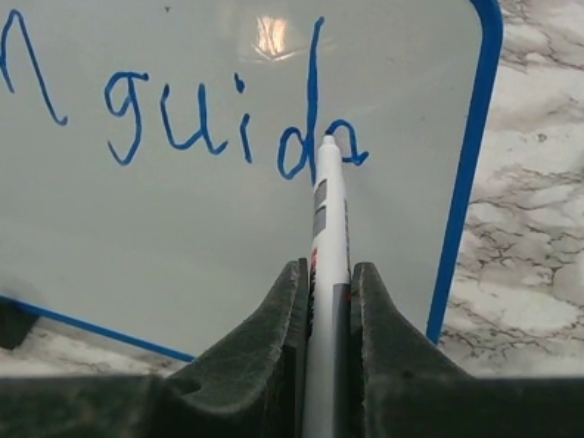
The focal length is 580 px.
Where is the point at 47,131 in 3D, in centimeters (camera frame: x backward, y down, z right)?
(-25.4, -3.7, -10.2)

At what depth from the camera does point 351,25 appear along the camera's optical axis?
0.17 meters

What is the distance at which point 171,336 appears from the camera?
303mm

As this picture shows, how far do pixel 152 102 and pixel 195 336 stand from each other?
126mm

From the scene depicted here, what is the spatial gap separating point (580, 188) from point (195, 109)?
0.26 m

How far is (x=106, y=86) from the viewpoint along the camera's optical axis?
0.23 metres

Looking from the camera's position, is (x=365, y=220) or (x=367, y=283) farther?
(x=365, y=220)

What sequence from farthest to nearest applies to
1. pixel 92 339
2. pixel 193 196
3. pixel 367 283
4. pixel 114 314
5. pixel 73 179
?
pixel 92 339, pixel 114 314, pixel 73 179, pixel 193 196, pixel 367 283

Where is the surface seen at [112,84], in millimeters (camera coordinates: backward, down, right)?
(-225, -51, -67)

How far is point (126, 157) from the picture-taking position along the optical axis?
0.799ft

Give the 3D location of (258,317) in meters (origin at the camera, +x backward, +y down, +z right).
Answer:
(-0.112, 0.019, -0.006)

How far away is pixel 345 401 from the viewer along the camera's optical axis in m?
0.10

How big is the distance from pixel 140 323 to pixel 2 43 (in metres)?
0.14

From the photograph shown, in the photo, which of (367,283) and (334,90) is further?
(334,90)

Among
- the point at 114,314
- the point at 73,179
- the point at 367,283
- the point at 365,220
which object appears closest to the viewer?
the point at 367,283

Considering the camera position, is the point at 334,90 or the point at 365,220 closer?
the point at 334,90

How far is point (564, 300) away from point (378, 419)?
1.012 feet

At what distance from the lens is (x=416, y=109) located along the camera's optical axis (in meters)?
0.18

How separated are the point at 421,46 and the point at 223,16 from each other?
6.6 centimetres

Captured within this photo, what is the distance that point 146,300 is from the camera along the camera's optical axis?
29.4 centimetres

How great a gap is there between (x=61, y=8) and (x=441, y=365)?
0.630ft

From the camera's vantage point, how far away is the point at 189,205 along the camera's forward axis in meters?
0.24

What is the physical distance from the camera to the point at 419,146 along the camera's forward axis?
7.27 inches
